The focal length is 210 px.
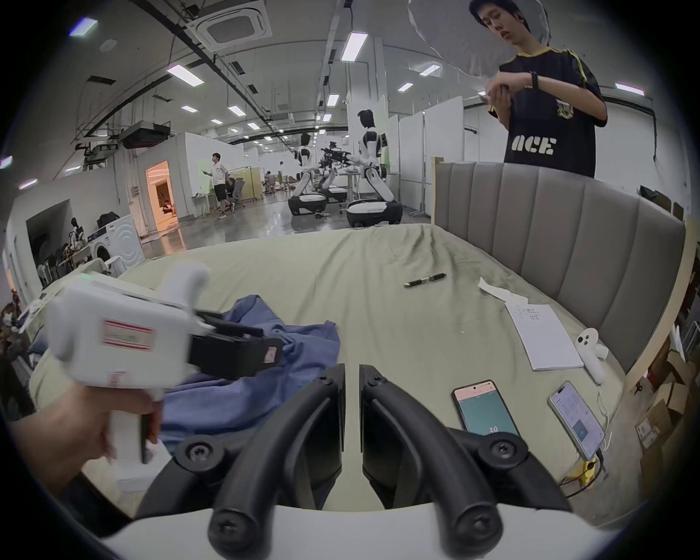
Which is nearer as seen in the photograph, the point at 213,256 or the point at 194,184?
the point at 213,256

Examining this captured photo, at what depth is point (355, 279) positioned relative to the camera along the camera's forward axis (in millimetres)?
567

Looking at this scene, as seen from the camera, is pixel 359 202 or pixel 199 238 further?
pixel 199 238

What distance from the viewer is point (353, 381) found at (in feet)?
0.959

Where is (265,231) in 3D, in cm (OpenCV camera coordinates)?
(-133.6, -77.7, 307.1)

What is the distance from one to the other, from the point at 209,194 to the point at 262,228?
479.0cm

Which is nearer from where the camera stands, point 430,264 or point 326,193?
point 430,264

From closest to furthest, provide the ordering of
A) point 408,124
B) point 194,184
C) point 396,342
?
point 396,342, point 408,124, point 194,184

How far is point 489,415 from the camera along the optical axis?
0.670ft

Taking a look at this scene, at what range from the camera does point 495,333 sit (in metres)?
0.346

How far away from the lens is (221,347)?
17.3cm

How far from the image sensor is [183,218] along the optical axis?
5454 millimetres

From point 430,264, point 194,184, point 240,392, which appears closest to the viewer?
point 240,392

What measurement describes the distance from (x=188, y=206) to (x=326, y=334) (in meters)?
7.781

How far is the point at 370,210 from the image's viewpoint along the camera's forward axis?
2.400 metres

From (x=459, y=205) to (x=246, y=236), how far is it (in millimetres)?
3057

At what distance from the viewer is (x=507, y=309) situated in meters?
0.400

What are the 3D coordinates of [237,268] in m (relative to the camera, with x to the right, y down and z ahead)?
(-0.408, -0.045, 0.681)

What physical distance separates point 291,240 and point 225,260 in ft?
1.017

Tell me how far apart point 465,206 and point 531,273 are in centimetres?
41.8

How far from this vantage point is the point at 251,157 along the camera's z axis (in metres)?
6.249

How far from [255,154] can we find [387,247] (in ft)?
26.159

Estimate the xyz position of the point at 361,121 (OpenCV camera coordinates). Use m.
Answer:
(0.141, -1.951, 2.063)
